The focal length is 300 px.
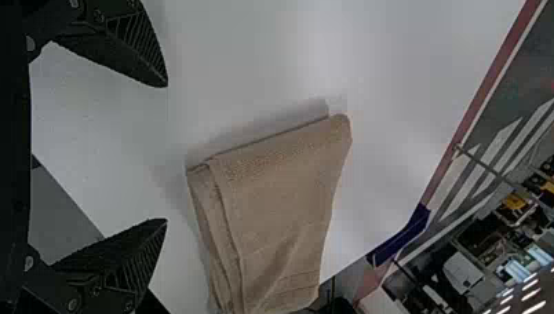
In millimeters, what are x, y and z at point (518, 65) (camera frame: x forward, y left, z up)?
(2712, -2257, 856)

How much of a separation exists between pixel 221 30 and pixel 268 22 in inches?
1.49

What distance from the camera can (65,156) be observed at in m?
0.208

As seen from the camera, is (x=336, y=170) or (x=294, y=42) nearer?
(x=294, y=42)

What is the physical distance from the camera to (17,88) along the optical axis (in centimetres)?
8.7

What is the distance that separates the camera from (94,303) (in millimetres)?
123

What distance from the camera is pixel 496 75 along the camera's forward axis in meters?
2.555

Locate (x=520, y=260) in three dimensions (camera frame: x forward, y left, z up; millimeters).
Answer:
(7239, -6003, -2570)

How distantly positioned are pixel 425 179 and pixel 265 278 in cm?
42.9

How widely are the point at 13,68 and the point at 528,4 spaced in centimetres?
302.1

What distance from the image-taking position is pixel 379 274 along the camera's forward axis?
5216mm

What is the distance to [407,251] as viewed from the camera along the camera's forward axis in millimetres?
5316

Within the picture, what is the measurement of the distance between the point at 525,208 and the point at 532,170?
896mm

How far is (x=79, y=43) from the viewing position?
0.431 feet

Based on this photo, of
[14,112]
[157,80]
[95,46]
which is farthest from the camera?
[157,80]

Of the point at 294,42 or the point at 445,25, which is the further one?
the point at 445,25

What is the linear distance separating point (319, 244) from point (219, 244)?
0.624 feet

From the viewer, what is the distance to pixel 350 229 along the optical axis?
0.605 metres

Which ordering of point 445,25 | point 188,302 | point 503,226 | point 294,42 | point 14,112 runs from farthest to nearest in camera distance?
point 503,226
point 188,302
point 445,25
point 294,42
point 14,112

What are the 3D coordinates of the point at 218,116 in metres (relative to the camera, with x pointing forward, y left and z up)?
(0.255, 0.050, 0.035)

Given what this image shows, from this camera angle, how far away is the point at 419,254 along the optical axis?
608.3 centimetres

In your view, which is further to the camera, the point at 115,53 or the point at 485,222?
the point at 485,222

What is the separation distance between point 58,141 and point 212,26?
0.422 feet
